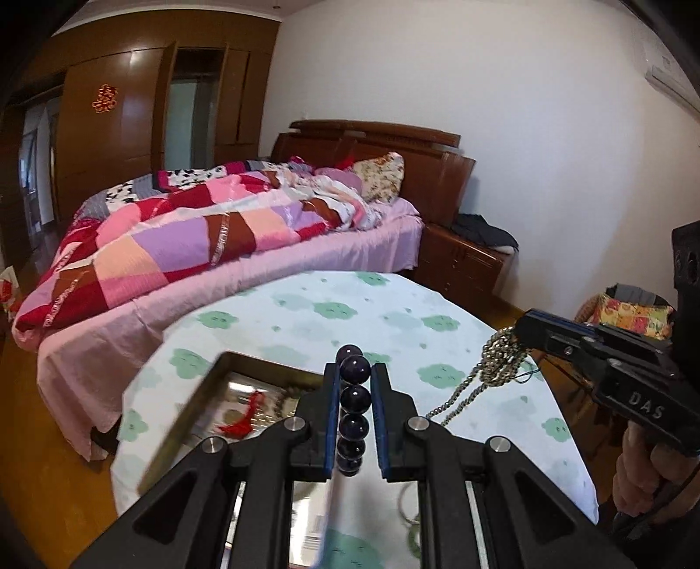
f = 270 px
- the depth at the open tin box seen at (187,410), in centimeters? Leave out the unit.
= 20.9
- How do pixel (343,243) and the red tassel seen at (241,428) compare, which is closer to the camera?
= red tassel seen at (241,428)
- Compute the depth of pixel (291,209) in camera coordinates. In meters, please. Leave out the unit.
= 1.090
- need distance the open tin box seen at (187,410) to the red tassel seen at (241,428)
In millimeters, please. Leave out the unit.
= 59
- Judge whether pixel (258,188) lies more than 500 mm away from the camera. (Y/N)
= Y
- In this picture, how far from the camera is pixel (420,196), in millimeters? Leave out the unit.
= 1592
